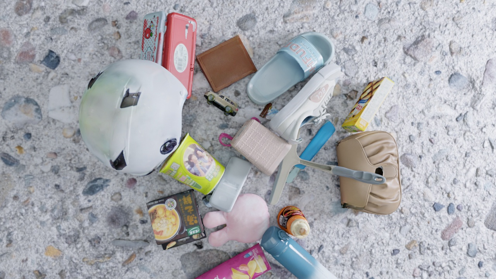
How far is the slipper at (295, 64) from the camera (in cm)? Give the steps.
Edges: (247, 93), (329, 39)
True size parallel to the image plane ≈ 23.9 cm
Size in the image = √((329 − 247)² + (93 − 39)²) = 98 px
Focal length ≈ 360 px
Distance from the camera = focal length × true size ÷ size in the image = 360 × 23.9 ÷ 98 = 87.8 cm
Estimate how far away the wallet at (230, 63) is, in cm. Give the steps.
Edges: (204, 74), (248, 51)
True size parallel to the image plane ≈ 12.2 cm
Size in the image = √((248 − 204)² + (74 − 51)²) = 50 px
Distance from the camera = focal length × true size ÷ size in the image = 360 × 12.2 ÷ 50 = 87.8 cm
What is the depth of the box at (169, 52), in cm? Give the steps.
Edges: (194, 19), (186, 98)
True size parallel to the image plane ≈ 19.1 cm
Size in the image = √((194 − 186)² + (98 − 19)²) = 79 px
Distance from the camera = focal length × true size ÷ size in the image = 360 × 19.1 ÷ 79 = 87.0 cm
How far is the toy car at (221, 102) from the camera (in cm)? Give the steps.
Edges: (205, 92), (236, 113)
True size parallel to the image plane ≈ 9.0 cm
Size in the image = √((236 − 205)² + (113 − 92)²) = 37 px
Distance from the camera = focal length × true size ÷ size in the image = 360 × 9.0 ÷ 37 = 87.6 cm
